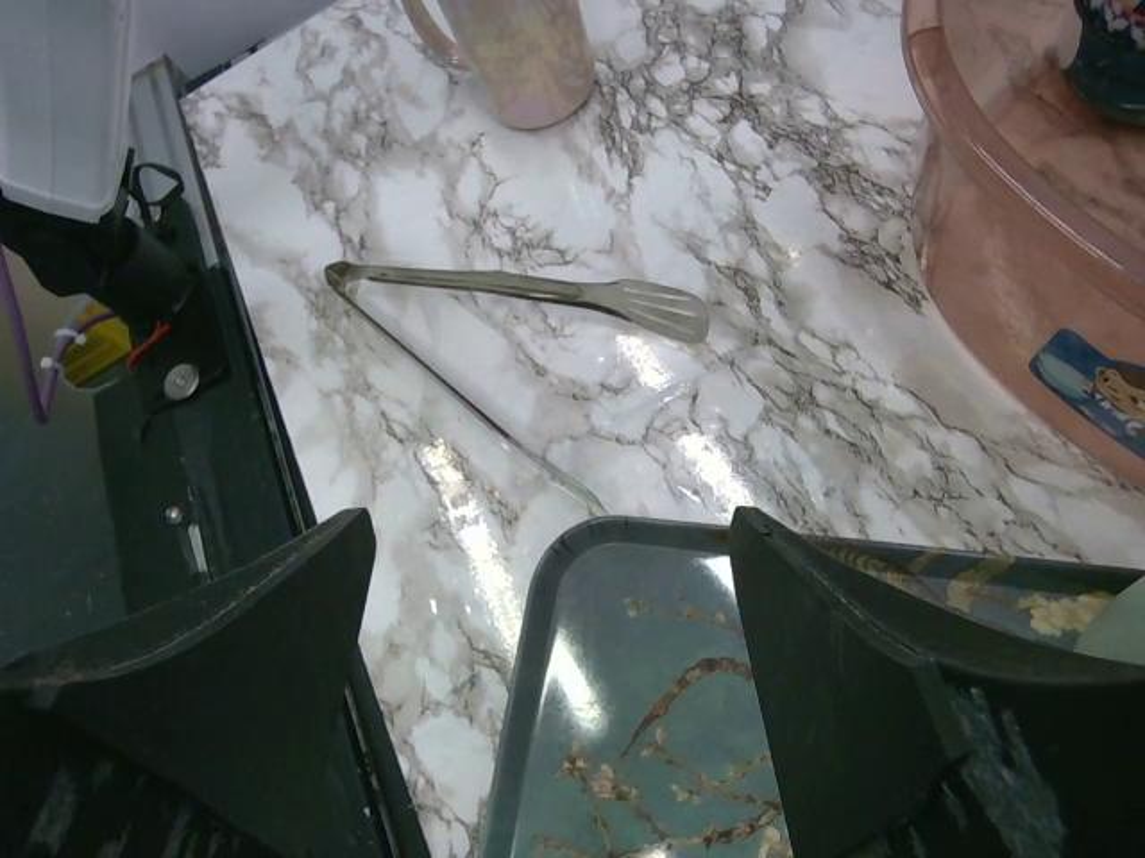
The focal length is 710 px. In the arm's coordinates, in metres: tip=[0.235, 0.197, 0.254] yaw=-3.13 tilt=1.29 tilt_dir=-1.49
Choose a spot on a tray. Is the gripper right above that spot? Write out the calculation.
Tray: pixel (634, 740)
Going straight down, the gripper lands at: (674, 647)
Error right in the image ≈ -0.023 m
Error up in the image ≈ -0.045 m
Image right, in the arm's axes = (cos(yaw), sin(yaw)) = (cos(-3.13), sin(-3.13)) = (-1.000, -0.012)
Image up, in the arm's axes = (-sin(yaw), cos(yaw)) = (0.012, -1.000)
Move = error right × image right + error up × image up = -0.023 × (-1.000, -0.012) + (-0.045) × (0.012, -1.000) = (0.022, 0.045) m
New position = tip + move = (0.235, 0.197) + (0.022, 0.045) = (0.257, 0.242) m
Length of the move = √(0.022² + 0.045²) = 0.050 m
Lined up (within 0.02 m)? 0.050 ≥ 0.02, so no
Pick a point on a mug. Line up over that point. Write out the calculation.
Mug: pixel (526, 49)
Going straight down, the gripper lands at: (674, 647)
Error right in the image ≈ -0.064 m
Error up in the image ≈ 0.368 m
Image right, in the arm's axes = (cos(yaw), sin(yaw)) = (cos(-3.13), sin(-3.13)) = (-1.000, -0.012)
Image up, in the arm's axes = (-sin(yaw), cos(yaw)) = (0.012, -1.000)
Move = error right × image right + error up × image up = -0.064 × (-1.000, -0.012) + 0.368 × (0.012, -1.000) = (0.068, -0.367) m
New position = tip + move = (0.235, 0.197) + (0.068, -0.367) = (0.303, -0.170) m
Length of the move = √(0.068² + (-0.367)²) = 0.373 m
Lined up to begin with (within 0.02 m)? 0.373 ≥ 0.02, so no
